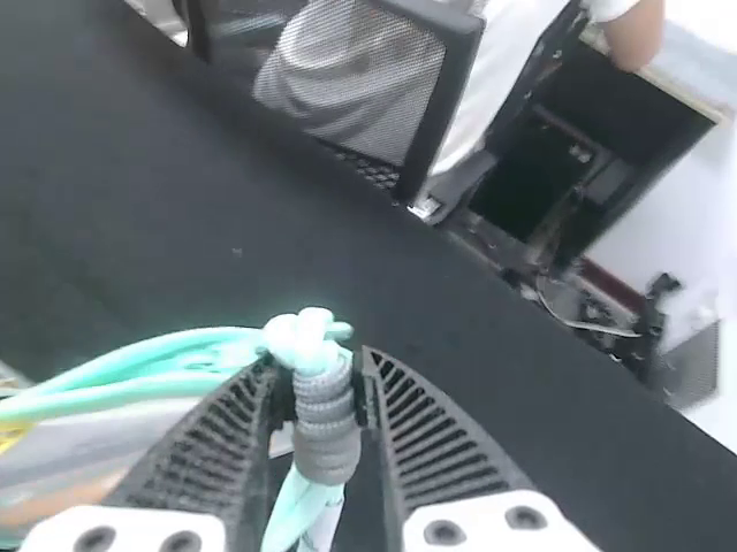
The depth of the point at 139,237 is 41.2cm.
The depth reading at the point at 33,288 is 35.8cm.
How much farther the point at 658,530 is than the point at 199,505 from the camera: 31.6cm.
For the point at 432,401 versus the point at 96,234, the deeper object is the point at 96,234.
